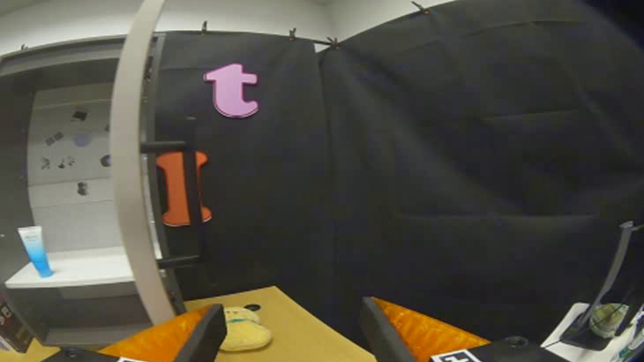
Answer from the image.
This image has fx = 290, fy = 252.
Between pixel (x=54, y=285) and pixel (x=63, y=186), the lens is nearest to pixel (x=54, y=285).
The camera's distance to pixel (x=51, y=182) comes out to 522 mm.
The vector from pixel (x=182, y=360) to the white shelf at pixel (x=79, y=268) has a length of 606 mm.
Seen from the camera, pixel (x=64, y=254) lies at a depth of 501 mm.
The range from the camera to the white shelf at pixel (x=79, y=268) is 433 mm.
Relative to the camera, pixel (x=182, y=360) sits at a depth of 75 mm.
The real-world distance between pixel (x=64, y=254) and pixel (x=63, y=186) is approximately 211 mm.
